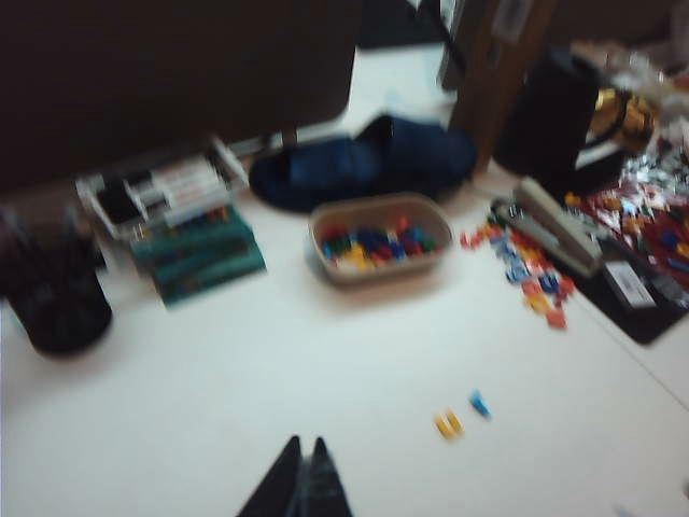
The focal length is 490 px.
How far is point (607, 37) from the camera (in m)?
1.24
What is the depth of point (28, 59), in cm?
51.8
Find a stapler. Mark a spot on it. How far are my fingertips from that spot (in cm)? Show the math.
Where the fingertips would meet: pixel (305, 455), depth ≈ 9.5 cm
Stapler: pixel (534, 214), depth ≈ 71.8 cm
Forward = object depth − fingertip depth = 71.8 − 9.5 = 62.3 cm
Right of the fingertips ≈ 27.4 cm
Down from the fingertips ≈ -10.4 cm
Total distance = √(forward² + right² + down²) = √(62.3² + 27.4² + (-10.4)²) = 68.8 cm
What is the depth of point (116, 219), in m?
0.56
